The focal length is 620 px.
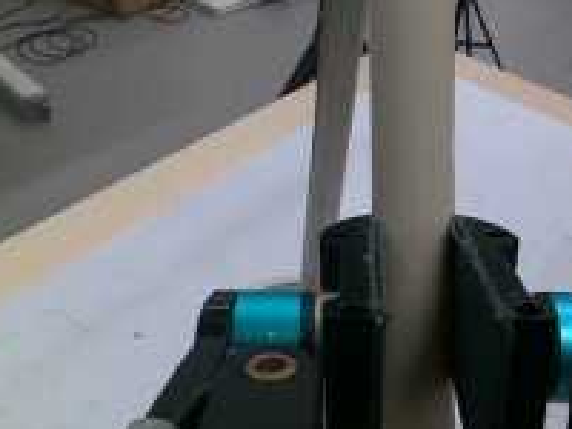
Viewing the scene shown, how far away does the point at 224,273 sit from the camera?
48.6 cm

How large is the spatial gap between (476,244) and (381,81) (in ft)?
0.088

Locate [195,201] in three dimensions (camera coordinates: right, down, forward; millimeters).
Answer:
(-77, -11, 553)

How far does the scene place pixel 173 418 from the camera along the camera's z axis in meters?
0.067

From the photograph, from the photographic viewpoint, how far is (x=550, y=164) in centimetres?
63.0

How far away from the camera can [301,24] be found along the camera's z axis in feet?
7.903

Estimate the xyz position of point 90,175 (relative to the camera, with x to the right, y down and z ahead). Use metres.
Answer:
(-0.486, -0.095, 1.619)

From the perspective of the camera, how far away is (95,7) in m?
2.351

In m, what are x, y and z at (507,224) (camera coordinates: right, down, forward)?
(0.203, 0.009, 0.549)

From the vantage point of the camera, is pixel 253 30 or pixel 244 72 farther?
pixel 253 30

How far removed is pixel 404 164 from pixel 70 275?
0.432 meters

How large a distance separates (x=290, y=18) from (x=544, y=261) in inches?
82.76

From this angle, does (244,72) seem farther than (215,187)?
Yes

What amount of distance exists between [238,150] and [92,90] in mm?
1442

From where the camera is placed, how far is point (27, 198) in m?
1.536

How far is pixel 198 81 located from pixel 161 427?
2018mm

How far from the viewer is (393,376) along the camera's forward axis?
0.318ft

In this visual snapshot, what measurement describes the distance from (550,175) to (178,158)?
1.223 feet

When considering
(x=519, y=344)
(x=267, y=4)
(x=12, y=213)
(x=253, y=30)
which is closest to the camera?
(x=519, y=344)

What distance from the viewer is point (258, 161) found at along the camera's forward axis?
0.605 meters

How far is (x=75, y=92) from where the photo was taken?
6.279 feet

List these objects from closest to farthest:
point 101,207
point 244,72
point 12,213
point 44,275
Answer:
point 44,275 < point 101,207 < point 12,213 < point 244,72

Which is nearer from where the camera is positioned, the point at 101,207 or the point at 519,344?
the point at 519,344
